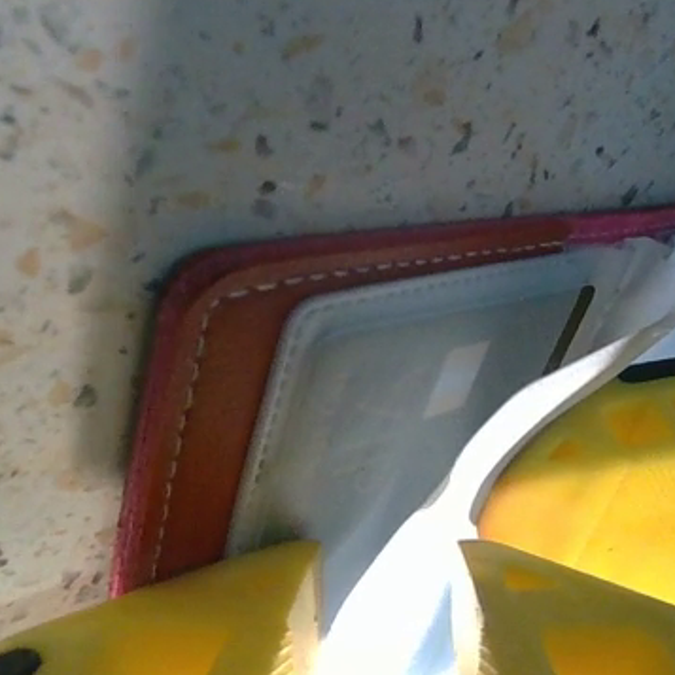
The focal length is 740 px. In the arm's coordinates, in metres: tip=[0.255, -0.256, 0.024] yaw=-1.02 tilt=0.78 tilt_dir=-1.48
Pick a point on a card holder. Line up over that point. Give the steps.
Card holder: pixel (201, 424)
Spot straight below the gripper: (336, 524)
Offset right in the image ≈ -0.013 m
Offset up in the image ≈ 0.033 m
Image right, in the arm's axes = (cos(yaw), sin(yaw)) = (cos(-1.02), sin(-1.02)) = (0.523, -0.852)
Image up, in the arm's axes = (-sin(yaw), cos(yaw)) = (0.852, 0.523)
Move = offset right · image right + offset up · image up = -0.013 · (0.523, -0.852) + 0.033 · (0.852, 0.523) = (0.021, 0.028) m
New position = tip + move = (0.255, -0.256) + (0.021, 0.028) = (0.276, -0.228) m
Length of the move = √(0.021² + 0.028²) = 0.035 m
Lined up before moving (within 0.02 m)? 0.035 ≥ 0.02, so no
